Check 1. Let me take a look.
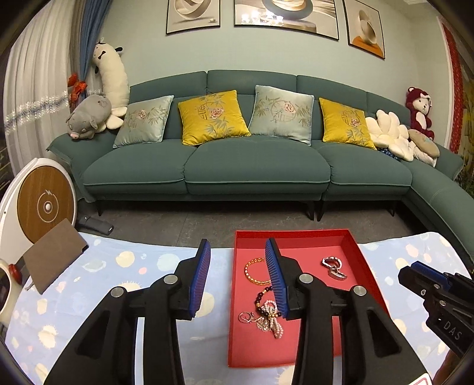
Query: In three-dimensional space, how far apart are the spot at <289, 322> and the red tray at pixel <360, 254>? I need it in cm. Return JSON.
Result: {"value_cm": 18.1}
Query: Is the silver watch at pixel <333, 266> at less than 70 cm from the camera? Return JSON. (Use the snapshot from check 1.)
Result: {"value": true}
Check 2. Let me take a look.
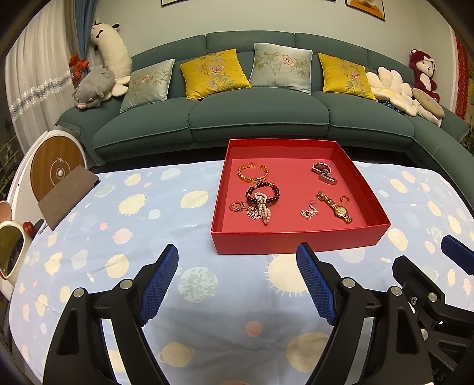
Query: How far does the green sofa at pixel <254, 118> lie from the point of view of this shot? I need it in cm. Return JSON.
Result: {"value_cm": 79.5}
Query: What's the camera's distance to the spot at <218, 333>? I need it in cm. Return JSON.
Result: {"value_cm": 16.0}
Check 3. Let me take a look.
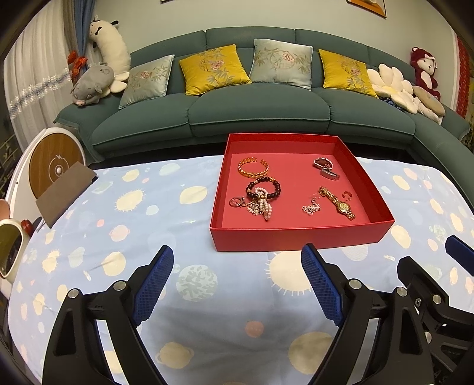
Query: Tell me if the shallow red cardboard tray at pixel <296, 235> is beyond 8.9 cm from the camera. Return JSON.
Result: {"value": true}
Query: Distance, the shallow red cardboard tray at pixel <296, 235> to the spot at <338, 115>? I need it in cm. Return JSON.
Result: {"value_cm": 84.1}
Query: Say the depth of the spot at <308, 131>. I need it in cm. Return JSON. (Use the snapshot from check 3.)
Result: {"value_cm": 83.9}
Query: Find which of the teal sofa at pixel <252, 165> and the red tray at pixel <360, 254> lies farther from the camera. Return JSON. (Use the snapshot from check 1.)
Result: {"value": "teal sofa"}
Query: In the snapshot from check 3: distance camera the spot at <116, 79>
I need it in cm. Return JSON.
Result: {"value_cm": 99.9}
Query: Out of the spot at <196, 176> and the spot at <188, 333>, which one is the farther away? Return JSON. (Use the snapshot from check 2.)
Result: {"value": "spot at <196, 176>"}
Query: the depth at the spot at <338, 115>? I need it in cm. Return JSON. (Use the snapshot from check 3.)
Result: {"value_cm": 74.8}
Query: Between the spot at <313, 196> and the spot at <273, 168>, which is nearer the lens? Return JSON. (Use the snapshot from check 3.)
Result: {"value": "spot at <313, 196>"}
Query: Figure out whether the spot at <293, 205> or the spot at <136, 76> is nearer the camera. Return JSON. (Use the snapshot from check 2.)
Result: {"value": "spot at <293, 205>"}
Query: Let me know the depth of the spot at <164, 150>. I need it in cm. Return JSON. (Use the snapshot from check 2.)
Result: {"value_cm": 96.9}
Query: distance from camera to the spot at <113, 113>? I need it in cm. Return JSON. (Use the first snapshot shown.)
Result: {"value_cm": 109.1}
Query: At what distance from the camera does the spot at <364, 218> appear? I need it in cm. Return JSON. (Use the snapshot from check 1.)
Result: {"value_cm": 102.1}
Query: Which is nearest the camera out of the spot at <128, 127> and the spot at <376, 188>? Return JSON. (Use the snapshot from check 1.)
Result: {"value": "spot at <376, 188>"}
